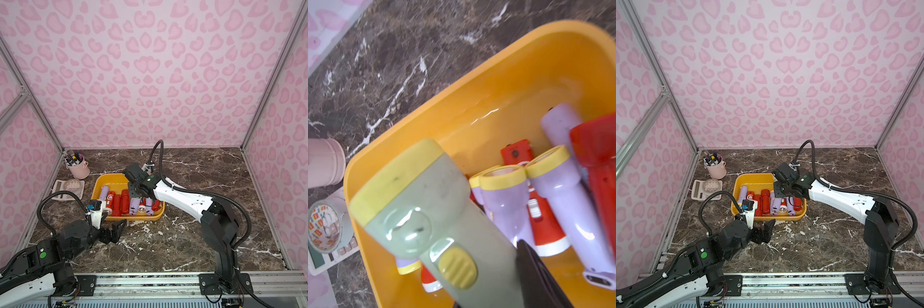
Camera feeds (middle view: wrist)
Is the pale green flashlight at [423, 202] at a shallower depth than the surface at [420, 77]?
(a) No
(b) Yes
(b) Yes
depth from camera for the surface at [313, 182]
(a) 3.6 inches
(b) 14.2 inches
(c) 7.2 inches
(b) 14.2 inches
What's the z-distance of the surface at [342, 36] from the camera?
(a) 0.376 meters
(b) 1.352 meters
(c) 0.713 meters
(a) 0.376 meters
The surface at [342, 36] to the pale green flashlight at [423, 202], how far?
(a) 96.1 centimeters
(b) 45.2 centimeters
(b) 45.2 centimeters
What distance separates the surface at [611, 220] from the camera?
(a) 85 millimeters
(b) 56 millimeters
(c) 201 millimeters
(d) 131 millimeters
(d) 131 millimeters
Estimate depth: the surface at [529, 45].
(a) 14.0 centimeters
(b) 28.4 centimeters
(a) 14.0 centimeters
